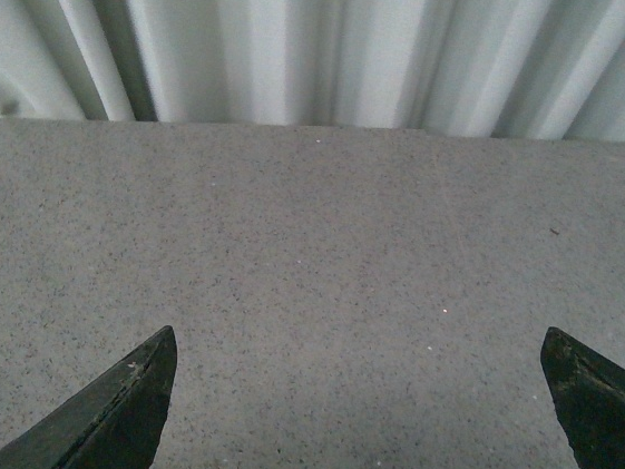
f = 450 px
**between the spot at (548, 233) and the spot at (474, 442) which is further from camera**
the spot at (548, 233)

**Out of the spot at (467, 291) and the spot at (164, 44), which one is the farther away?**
the spot at (164, 44)

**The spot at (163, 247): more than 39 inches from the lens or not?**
no

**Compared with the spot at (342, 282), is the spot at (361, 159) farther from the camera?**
yes

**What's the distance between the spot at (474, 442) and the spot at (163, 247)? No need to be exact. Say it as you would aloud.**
twelve inches

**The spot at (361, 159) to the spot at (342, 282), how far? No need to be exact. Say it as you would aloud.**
seven inches

